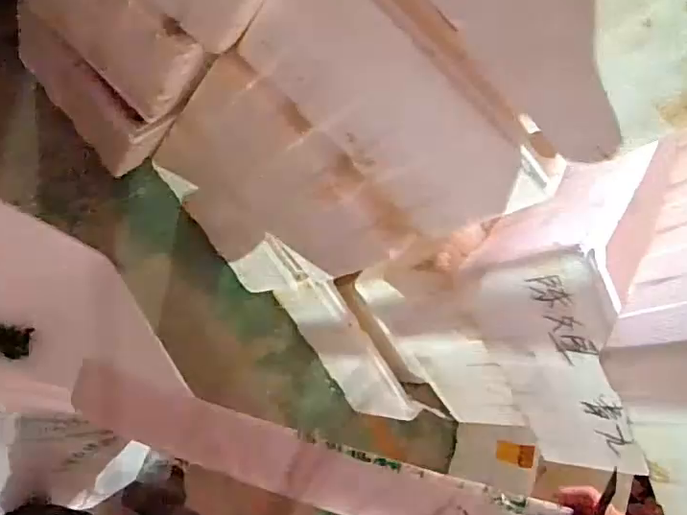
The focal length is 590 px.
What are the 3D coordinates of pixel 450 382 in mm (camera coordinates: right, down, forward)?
(251, 266, 1294)

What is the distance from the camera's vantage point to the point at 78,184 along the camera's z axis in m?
1.336

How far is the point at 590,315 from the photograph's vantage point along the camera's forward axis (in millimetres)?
810

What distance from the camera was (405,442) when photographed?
1668mm

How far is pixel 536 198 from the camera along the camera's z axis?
78.1 centimetres

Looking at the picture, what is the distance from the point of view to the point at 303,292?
1.371m

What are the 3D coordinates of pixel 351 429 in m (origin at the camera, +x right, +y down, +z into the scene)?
(0.042, 0.487, 1.674)

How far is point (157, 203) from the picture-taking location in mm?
1399

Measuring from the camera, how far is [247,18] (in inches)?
30.58

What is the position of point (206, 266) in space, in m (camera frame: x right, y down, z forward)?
(-0.351, 0.023, 1.481)

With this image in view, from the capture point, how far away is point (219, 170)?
1.196 m

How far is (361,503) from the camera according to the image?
1.326ft
